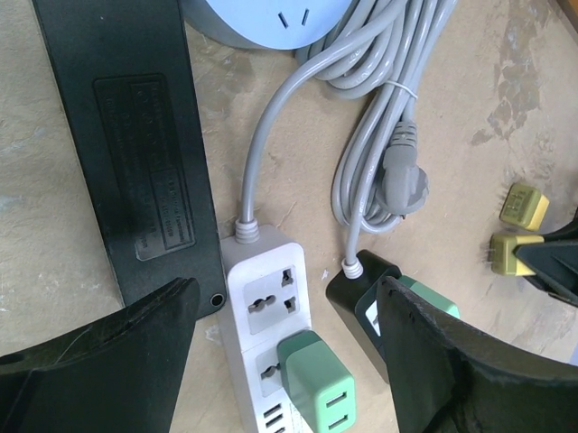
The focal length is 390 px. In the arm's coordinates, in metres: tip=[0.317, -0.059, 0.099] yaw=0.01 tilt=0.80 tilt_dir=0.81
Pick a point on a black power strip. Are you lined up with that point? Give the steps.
Black power strip: pixel (116, 40)
Spot straight below the gripper: (224, 244)
Gap right in the picture ~ -0.039 m
Gap up in the picture ~ 0.089 m
Picture right, in the arm's axes = (cos(yaw), sin(yaw)) = (cos(0.01), sin(0.01)) = (1.000, 0.010)
Picture up, in the arm's axes = (-sin(yaw), cos(yaw)) = (-0.010, 1.000)
Move = gap right * picture right + gap up * picture up = -0.039 * (1.000, 0.010) + 0.089 * (-0.010, 1.000) = (-0.040, 0.089) m
New position = tip + move = (0.317, -0.059) + (-0.040, 0.089) = (0.277, 0.030) m
Distance to move = sqrt((-0.040)**2 + 0.089**2) = 0.098 m
Lined up (within 0.02 m)? 0.098 >= 0.02, so no
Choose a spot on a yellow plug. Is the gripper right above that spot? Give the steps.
Yellow plug: pixel (525, 207)
Spot straight below the gripper: (224, 244)
Gap right in the picture ~ 0.336 m
Gap up in the picture ~ -0.032 m (measured in the arm's xy plane; from this camera angle, the point appears above the landing spot)
Picture right, in the arm's axes = (cos(yaw), sin(yaw)) = (cos(0.01), sin(0.01)) = (1.000, 0.010)
Picture up, in the arm's axes = (-sin(yaw), cos(yaw)) = (-0.010, 1.000)
Move = gap right * picture right + gap up * picture up = 0.336 * (1.000, 0.010) + (-0.032) * (-0.010, 1.000) = (0.336, -0.029) m
New position = tip + move = (0.317, -0.059) + (0.336, -0.029) = (0.653, -0.088) m
Distance to move = sqrt(0.336**2 + (-0.029)**2) = 0.337 m
Lined up (within 0.02 m)? 0.337 >= 0.02, so no
